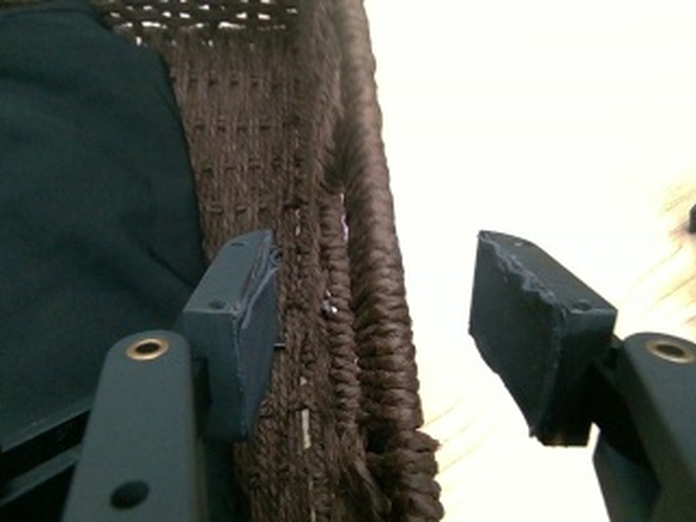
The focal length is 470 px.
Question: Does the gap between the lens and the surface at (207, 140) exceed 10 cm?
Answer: yes

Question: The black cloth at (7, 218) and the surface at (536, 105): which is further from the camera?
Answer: surface at (536, 105)

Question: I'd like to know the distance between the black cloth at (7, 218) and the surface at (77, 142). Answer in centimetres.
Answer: 3.9

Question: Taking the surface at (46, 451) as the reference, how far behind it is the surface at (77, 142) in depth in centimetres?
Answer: 11.6

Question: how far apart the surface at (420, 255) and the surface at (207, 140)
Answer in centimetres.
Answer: 12.9

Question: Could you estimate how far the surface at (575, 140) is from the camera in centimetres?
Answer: 29.2

